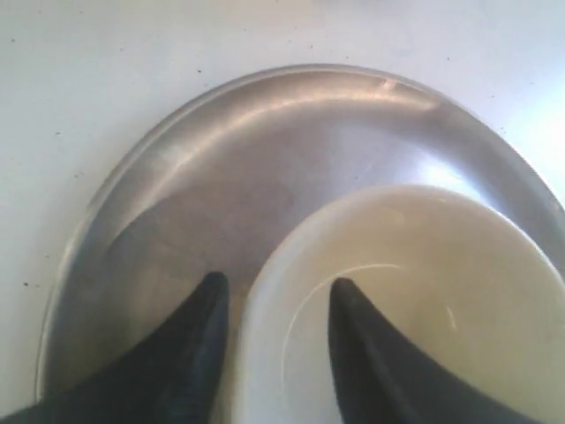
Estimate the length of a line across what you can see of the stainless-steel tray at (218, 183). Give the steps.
Real span ≈ 22.2 cm
Edges: (66, 253), (512, 150)
Span in the image = √((512 - 66)² + (253 - 150)²) = 458 px
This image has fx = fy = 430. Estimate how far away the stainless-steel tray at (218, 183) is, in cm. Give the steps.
Distance = focal length × real span / span in the image = 430 × 22.2 / 458 = 20.8 cm
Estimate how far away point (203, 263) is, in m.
0.18
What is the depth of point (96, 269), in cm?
17.0
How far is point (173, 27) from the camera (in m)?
0.22
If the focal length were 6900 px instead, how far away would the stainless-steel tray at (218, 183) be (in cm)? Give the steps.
Distance = focal length × real span / span in the image = 6900 × 22.2 / 458 = 334.5 cm
